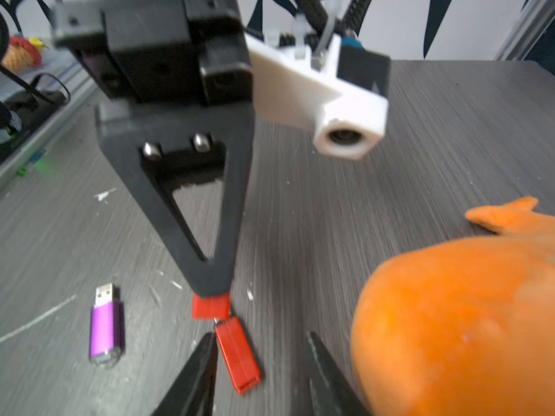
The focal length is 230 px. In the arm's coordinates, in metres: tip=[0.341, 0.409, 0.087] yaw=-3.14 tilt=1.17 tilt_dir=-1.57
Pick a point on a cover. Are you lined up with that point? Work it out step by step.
Cover: at (210, 306)
Spot straight below the gripper: (263, 371)
Error right in the picture ≈ -0.025 m
Error up in the picture ≈ 0.014 m
Picture right, in the arm's axes = (cos(yaw), sin(yaw)) = (cos(-3.14), sin(-3.14)) = (-1.000, -0.002)
Picture up, in the arm's axes = (-sin(yaw), cos(yaw)) = (0.002, -1.000)
Move = error right × picture right + error up × picture up = -0.025 × (-1.000, -0.002) + 0.014 × (0.002, -1.000) = (0.025, -0.014) m
Goal = tip + move = (0.341, 0.409) + (0.025, -0.014) = (0.366, 0.395) m
Length of the move = √(0.025² + (-0.014)²) = 0.029 m
Lined up (within 0.02 m)? 0.029 ≥ 0.02, so no
